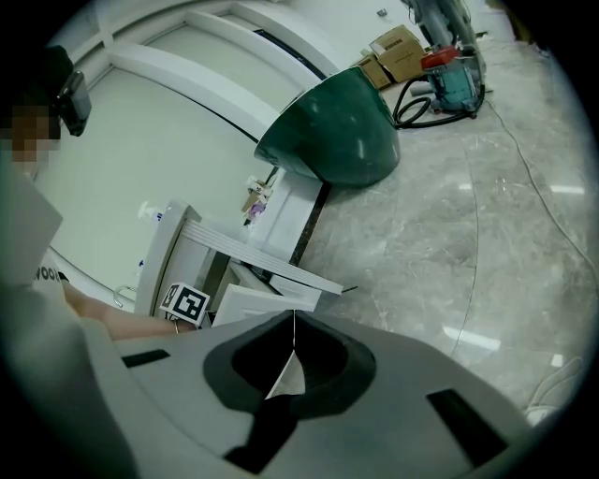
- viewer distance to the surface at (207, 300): 0.250 m
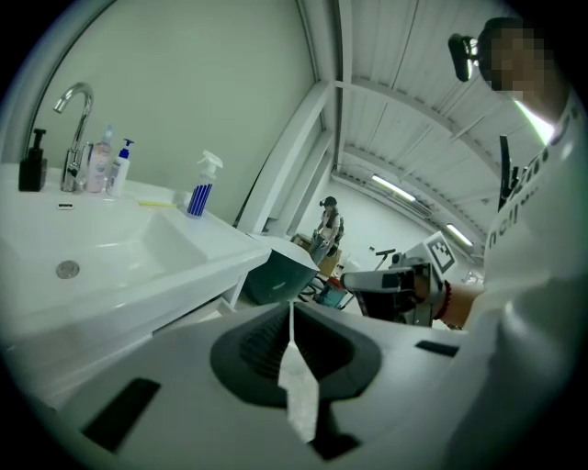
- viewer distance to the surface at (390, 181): 2.992 m
